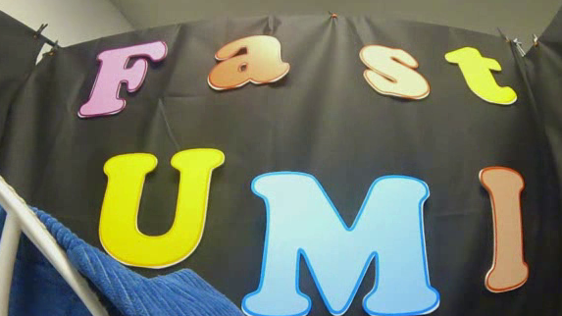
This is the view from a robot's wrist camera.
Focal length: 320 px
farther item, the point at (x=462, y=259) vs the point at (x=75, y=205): point at (x=75, y=205)
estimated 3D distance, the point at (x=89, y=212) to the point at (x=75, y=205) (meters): 0.054
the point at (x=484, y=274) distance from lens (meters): 0.467
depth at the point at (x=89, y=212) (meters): 0.609
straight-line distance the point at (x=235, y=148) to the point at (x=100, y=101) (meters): 0.468
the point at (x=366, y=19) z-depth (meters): 0.919
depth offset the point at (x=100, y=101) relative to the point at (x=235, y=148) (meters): 0.125
